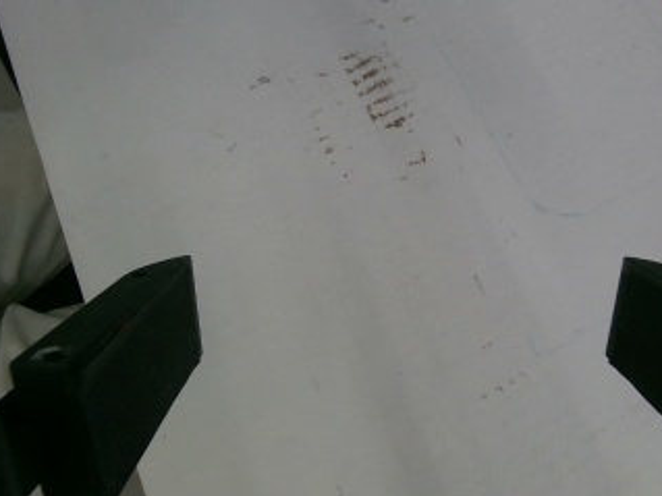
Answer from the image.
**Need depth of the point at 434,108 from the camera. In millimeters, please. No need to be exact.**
333 millimeters

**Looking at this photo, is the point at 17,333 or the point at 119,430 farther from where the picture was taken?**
the point at 17,333

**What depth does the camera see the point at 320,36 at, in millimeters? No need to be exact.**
349 millimeters

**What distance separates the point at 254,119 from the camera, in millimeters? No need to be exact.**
330 millimeters

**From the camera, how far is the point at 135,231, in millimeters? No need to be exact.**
308 millimeters

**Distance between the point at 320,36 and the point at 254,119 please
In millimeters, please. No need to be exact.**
87 millimeters

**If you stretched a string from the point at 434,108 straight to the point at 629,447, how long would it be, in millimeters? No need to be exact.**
262 millimeters

